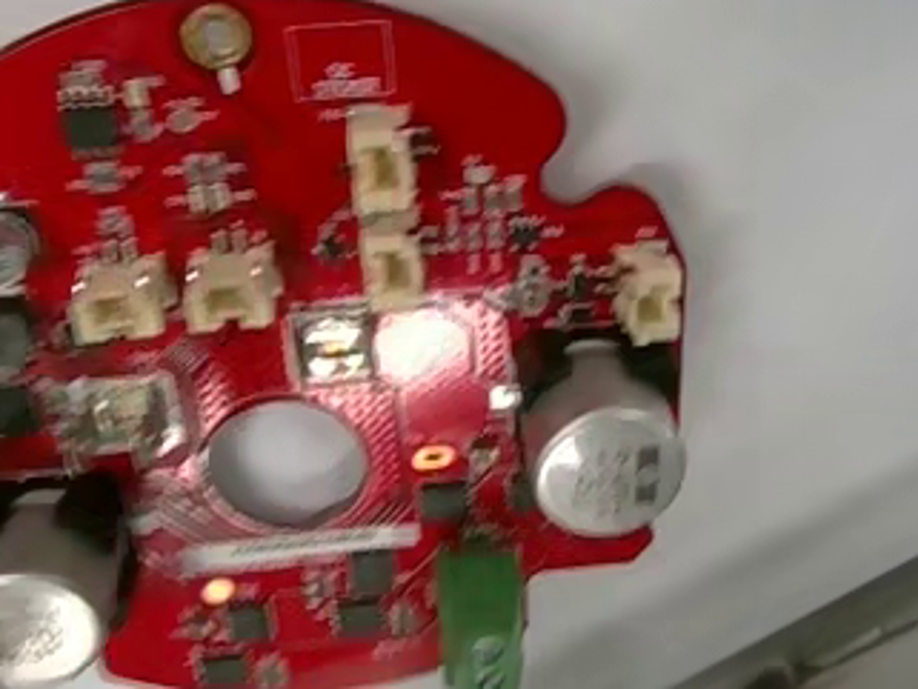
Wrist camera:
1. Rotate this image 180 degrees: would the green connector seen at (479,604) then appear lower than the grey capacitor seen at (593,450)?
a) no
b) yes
a) no
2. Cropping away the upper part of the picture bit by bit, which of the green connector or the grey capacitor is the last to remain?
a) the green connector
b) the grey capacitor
a) the green connector
